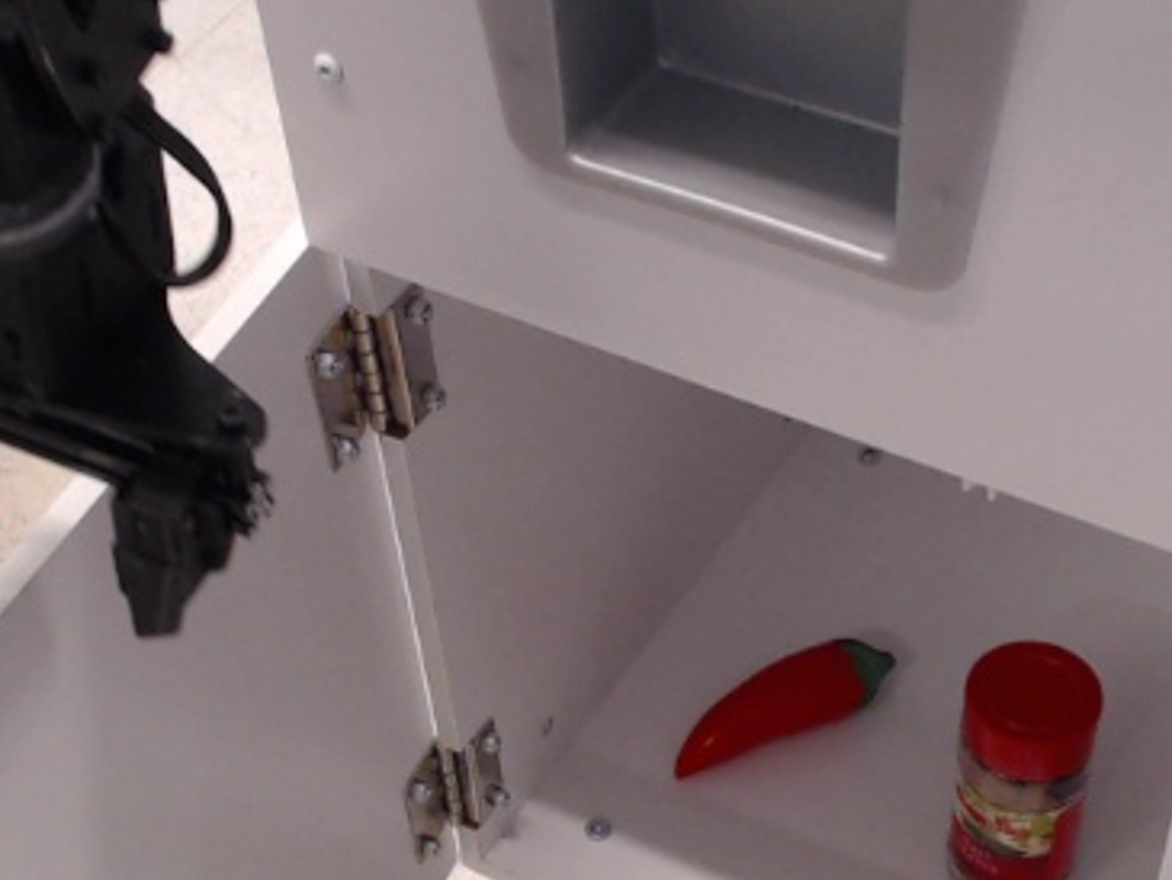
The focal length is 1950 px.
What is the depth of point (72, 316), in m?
0.364
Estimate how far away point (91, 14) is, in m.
0.321
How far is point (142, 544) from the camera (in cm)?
39.0
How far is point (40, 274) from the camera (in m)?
0.347
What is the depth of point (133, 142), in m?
0.362
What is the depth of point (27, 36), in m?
0.305
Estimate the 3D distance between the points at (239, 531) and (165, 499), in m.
0.017
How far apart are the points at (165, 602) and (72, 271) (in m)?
0.077
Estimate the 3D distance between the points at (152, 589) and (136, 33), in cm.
11.7
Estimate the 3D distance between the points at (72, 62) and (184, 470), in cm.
9.0
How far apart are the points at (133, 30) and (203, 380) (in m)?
0.071
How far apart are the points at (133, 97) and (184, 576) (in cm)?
9.9
